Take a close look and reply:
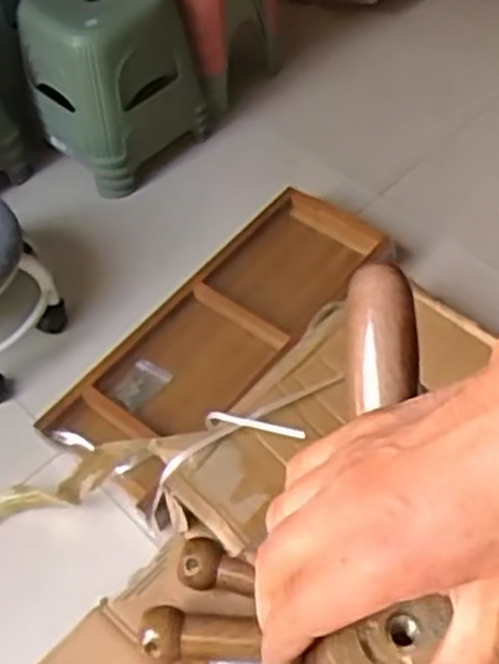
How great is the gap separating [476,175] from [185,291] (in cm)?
69.4

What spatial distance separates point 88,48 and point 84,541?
33.43 inches

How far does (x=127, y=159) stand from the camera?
1759 millimetres

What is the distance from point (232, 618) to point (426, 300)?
0.594m

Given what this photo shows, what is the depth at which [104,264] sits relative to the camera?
1.781 metres

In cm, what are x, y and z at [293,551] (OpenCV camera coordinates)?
(1.5, 7.5, 30.8)

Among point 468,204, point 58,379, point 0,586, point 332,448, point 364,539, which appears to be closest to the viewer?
point 364,539

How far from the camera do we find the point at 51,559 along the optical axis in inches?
54.32

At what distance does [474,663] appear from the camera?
0.281 meters

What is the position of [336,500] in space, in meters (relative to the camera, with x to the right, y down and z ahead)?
(0.029, 0.056, 0.294)

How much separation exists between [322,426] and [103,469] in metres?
0.334

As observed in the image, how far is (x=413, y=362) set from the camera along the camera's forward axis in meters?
0.357

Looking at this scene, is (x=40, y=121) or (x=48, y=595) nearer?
(x=48, y=595)

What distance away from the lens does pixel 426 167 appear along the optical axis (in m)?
1.839

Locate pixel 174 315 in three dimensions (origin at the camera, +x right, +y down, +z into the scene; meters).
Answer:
(-0.129, -0.030, 1.507)

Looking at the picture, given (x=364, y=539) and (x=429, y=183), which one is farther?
(x=429, y=183)

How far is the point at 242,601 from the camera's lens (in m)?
1.275

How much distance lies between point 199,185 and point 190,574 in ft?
2.979

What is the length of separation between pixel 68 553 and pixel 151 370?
0.311 meters

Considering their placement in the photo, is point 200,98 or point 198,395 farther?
point 200,98

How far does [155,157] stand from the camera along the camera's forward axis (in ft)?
5.959

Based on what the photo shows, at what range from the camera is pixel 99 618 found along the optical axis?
1.258 meters

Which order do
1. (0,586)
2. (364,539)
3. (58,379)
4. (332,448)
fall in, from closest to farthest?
(364,539)
(332,448)
(0,586)
(58,379)
